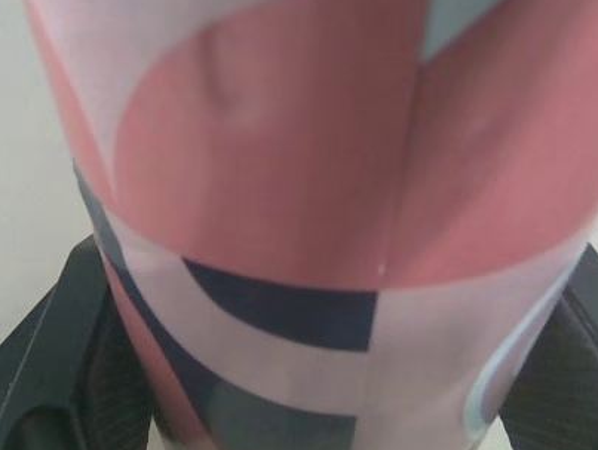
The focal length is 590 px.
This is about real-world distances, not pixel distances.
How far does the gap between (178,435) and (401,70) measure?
0.05 m

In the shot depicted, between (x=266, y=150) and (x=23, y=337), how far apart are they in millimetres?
35

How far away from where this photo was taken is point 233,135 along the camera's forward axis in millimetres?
50

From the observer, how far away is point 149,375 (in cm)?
6.7

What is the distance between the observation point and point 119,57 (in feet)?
0.16

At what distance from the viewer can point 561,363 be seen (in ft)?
0.22

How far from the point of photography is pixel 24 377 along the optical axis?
5.9 cm

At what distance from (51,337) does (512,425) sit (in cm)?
5.7

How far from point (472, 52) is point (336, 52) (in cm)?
1.1

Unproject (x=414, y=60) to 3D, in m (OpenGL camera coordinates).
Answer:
(0.009, 0.013, -0.045)

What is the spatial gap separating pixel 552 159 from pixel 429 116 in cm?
1.5

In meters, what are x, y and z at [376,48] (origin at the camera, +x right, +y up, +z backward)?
(0.006, 0.013, -0.045)

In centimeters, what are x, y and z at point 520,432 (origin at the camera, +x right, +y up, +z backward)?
(2.8, -2.6, -7.5)

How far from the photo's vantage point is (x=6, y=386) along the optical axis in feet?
0.19

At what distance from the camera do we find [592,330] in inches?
2.56

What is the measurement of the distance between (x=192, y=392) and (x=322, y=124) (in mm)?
32

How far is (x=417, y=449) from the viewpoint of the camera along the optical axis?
0.06 metres

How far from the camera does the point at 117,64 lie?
50 millimetres
